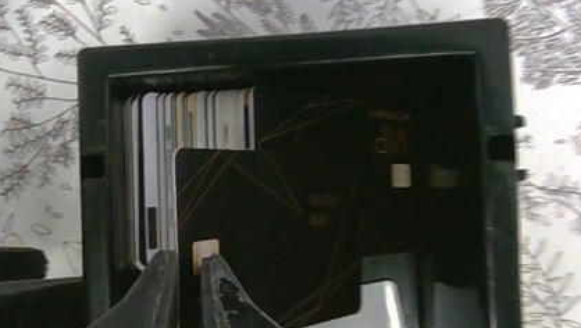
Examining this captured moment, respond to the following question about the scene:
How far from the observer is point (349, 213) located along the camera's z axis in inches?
8.14

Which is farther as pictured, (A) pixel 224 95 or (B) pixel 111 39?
(B) pixel 111 39

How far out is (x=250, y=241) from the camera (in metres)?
0.175

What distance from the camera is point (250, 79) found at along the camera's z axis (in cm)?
17.6

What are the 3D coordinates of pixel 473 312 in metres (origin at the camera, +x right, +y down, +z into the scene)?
(0.052, 0.044, 0.184)

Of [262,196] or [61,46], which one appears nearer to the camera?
[262,196]

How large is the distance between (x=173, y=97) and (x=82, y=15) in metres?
0.098

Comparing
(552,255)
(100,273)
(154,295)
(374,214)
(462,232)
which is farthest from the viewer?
(552,255)

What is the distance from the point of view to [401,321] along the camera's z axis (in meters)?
0.237

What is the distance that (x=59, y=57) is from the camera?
246 millimetres

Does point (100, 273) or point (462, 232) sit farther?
point (462, 232)

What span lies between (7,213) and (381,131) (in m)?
0.156

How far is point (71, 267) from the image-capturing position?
0.240 m

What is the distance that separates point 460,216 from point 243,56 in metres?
0.080

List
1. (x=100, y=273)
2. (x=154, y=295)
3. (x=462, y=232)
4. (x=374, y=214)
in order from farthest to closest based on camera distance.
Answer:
1. (x=374, y=214)
2. (x=462, y=232)
3. (x=100, y=273)
4. (x=154, y=295)

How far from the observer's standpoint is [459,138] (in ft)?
0.605

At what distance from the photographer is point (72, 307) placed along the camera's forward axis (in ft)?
0.563

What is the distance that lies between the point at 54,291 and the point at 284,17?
14.4cm

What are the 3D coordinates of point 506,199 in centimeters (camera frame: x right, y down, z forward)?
(5.6, 1.0, 17.1)

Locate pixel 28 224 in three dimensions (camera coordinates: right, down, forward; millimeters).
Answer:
(-111, 26, 241)

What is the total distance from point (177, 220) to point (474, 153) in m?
0.083

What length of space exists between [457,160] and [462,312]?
47 mm

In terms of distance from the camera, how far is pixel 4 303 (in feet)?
0.475
